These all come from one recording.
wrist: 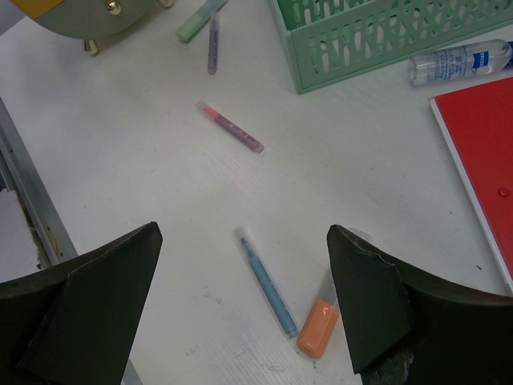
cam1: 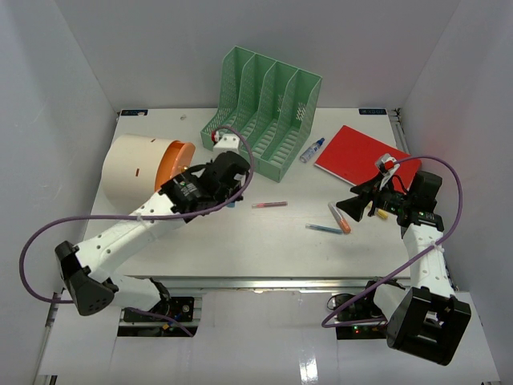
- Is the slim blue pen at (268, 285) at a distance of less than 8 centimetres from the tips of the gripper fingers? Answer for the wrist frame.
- nope
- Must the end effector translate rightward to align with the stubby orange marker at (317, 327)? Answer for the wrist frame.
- yep
